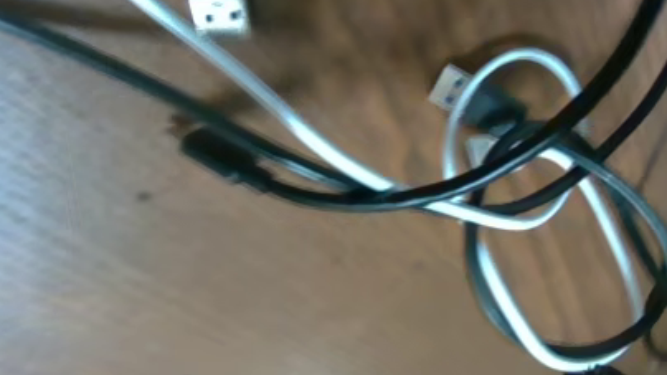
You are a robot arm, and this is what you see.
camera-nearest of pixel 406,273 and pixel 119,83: Pixel 119,83.
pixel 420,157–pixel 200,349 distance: 10.4 centimetres.
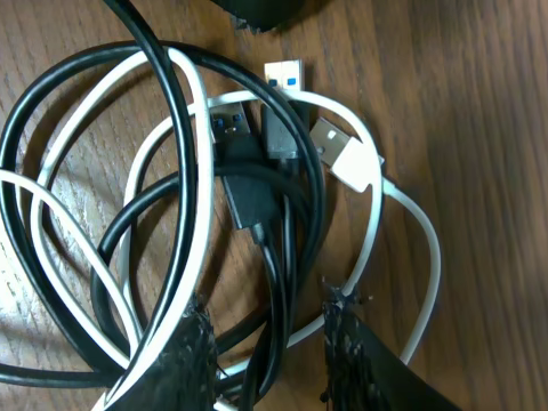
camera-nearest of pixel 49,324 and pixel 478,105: Pixel 49,324.
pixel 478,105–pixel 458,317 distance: 7.9 centimetres.
